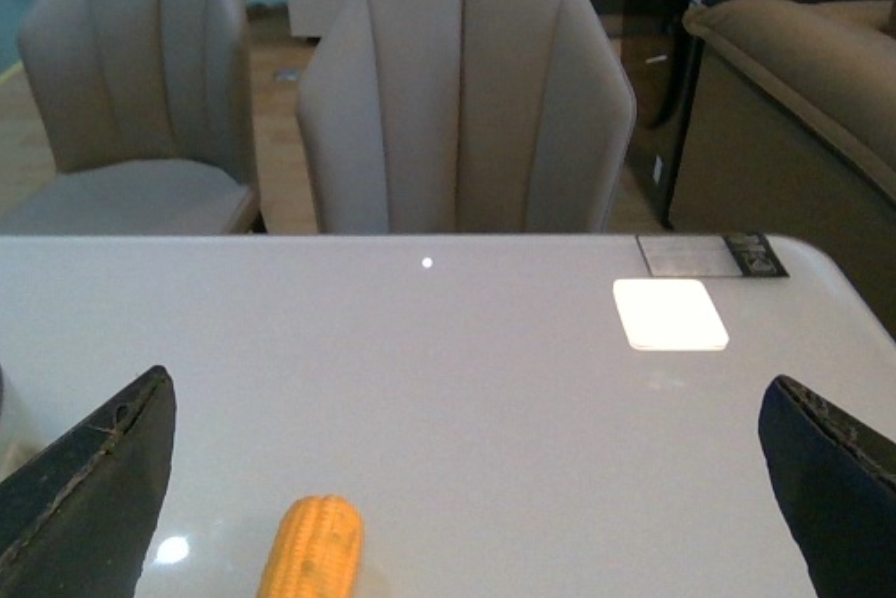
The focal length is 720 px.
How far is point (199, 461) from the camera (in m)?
0.528
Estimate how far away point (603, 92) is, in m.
0.902
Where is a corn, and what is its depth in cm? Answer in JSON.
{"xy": [304, 579], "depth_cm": 37.7}
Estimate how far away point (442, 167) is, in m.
1.046
